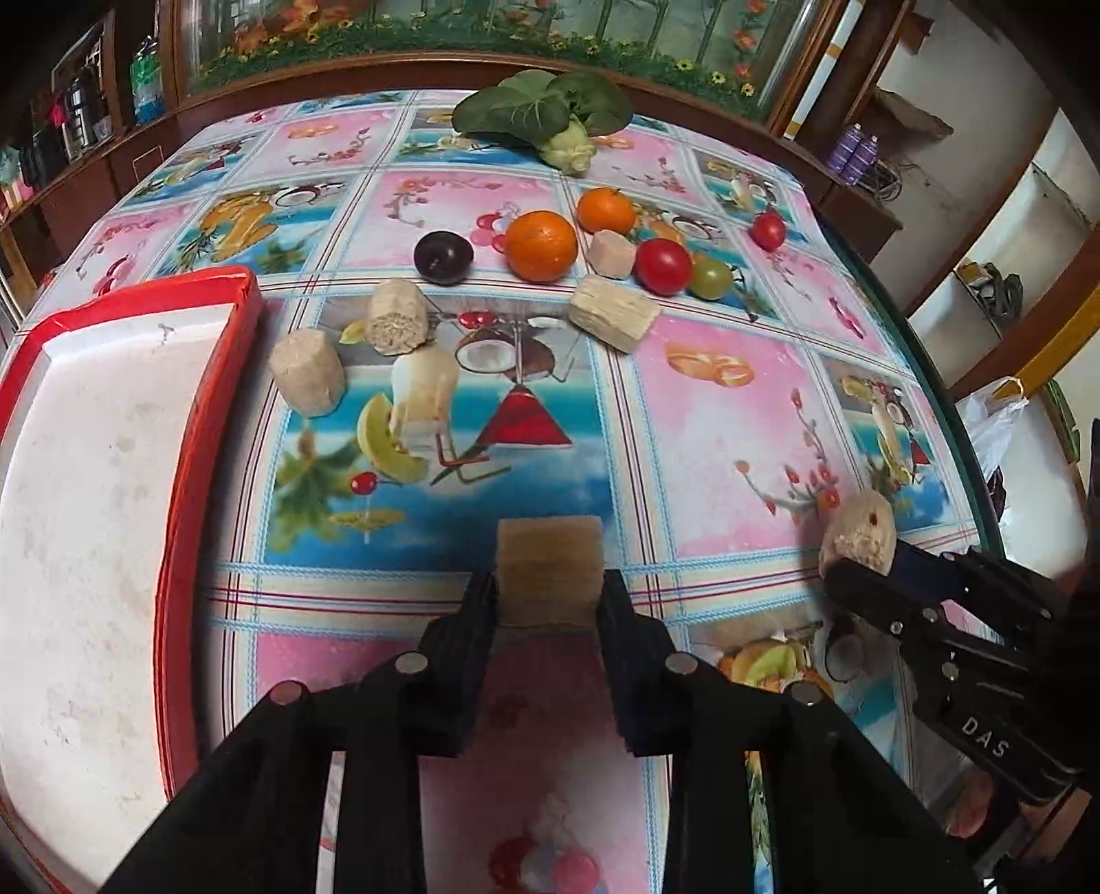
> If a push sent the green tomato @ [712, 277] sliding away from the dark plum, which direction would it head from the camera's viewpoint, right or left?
right
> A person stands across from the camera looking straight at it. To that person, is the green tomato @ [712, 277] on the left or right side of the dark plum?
left
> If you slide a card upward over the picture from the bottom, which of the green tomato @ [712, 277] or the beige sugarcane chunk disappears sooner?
the beige sugarcane chunk
